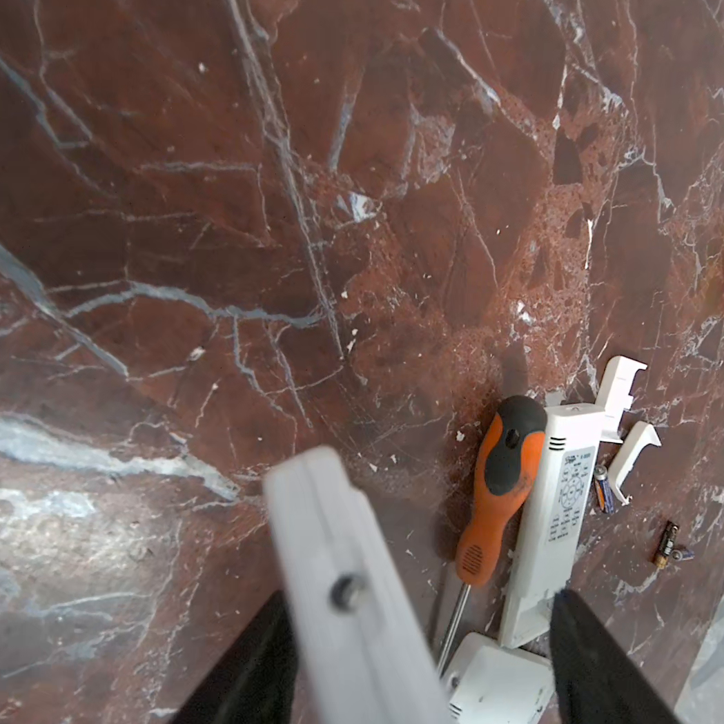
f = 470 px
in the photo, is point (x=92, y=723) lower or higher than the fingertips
Lower
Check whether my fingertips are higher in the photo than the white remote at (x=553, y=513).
No
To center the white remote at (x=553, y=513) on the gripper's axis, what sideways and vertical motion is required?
Right 83 millimeters and down 127 millimeters
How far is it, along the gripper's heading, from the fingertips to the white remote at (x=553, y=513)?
~156 millimeters
